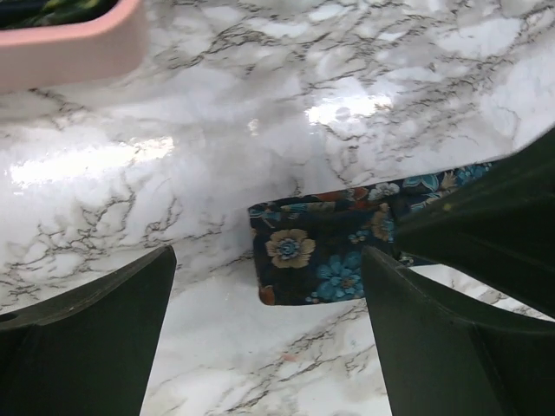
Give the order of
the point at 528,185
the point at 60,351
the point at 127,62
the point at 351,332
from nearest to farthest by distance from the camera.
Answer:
the point at 60,351 → the point at 528,185 → the point at 127,62 → the point at 351,332

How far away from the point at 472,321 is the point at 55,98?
0.219 metres

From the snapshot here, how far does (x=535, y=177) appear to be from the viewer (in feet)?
0.354

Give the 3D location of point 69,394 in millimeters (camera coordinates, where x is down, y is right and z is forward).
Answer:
(42, -48, 77)

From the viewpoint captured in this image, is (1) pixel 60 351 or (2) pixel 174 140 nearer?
(1) pixel 60 351

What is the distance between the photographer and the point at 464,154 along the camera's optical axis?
25.7cm

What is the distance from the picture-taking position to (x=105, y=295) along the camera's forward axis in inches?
3.64

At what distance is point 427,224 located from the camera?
0.470ft

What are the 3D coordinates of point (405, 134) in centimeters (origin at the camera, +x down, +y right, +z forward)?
(-5.5, 9.0, 24.3)

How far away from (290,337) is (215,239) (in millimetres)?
88

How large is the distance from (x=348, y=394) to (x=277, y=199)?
159 millimetres

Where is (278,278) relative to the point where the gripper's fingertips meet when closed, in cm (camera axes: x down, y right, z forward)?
(1.8, 0.6, 3.9)

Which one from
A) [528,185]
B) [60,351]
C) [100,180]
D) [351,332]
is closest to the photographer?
[60,351]

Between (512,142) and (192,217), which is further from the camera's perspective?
(512,142)

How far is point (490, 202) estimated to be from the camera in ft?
0.393

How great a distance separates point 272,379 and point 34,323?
199mm

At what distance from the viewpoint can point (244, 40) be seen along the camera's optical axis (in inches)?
8.18

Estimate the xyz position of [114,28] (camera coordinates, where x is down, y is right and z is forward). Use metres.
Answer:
(-0.064, -0.058, 0.117)

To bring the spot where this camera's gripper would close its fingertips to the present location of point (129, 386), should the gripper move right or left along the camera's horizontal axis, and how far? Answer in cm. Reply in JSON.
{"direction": "left", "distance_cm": 4.1}

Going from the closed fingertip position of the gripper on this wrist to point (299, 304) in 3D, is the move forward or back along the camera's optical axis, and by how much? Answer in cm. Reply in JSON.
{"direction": "forward", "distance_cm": 3.8}

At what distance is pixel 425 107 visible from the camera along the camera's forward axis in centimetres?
24.4

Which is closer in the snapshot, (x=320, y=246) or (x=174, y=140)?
(x=320, y=246)

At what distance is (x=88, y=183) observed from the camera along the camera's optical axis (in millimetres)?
195

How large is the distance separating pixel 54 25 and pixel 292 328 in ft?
0.685

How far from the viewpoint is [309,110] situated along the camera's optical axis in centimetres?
22.3

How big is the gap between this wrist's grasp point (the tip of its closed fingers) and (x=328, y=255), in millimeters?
48

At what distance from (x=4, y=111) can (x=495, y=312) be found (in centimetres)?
23.6
